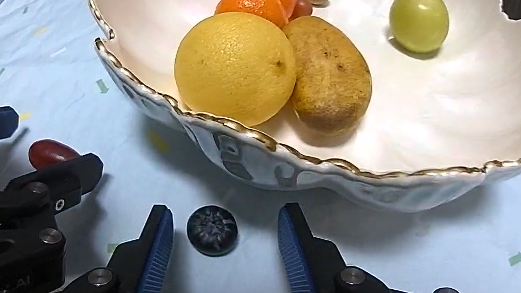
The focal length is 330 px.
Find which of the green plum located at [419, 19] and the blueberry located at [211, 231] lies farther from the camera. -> Looks like the green plum.
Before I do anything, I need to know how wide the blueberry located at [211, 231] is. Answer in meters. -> I'd say 0.022 m.
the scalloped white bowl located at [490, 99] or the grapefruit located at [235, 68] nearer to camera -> That's the grapefruit.
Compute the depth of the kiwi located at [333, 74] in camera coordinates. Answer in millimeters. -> Close to 153 mm.
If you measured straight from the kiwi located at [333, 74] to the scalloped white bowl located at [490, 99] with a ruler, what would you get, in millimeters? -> Around 113 mm, point to point.
